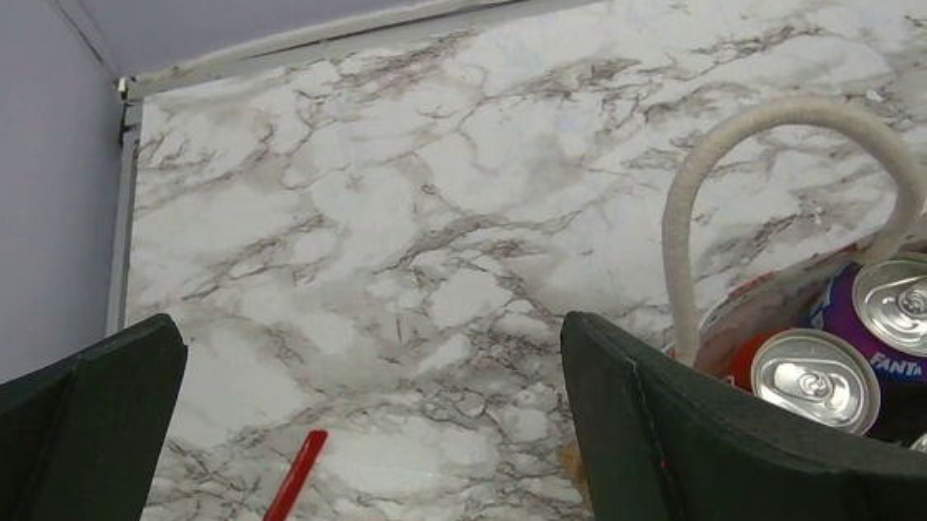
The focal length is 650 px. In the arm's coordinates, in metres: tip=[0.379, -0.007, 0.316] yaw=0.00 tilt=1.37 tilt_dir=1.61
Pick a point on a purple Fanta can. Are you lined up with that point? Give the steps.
Purple Fanta can: at (873, 307)
Where the gripper would land if lowered straight down: (466, 497)
Gap right in the image ≈ 0.206 m
Gap up in the image ≈ 0.065 m
Image right, in the arm's axes = (cos(yaw), sin(yaw)) = (cos(0.00), sin(0.00)) = (1.000, 0.000)
Image up, in the arm's axes = (-sin(yaw), cos(yaw)) = (0.000, 1.000)
Move = gap right * image right + gap up * image up = 0.206 * (1.000, 0.000) + 0.065 * (0.000, 1.000) = (0.206, 0.065) m
Goal = tip + move = (0.379, -0.007) + (0.206, 0.065) = (0.585, 0.058) m
Distance to move = sqrt(0.206^2 + 0.065^2) = 0.216 m
Lined up (within 0.02 m)? 0.216 >= 0.02, so no
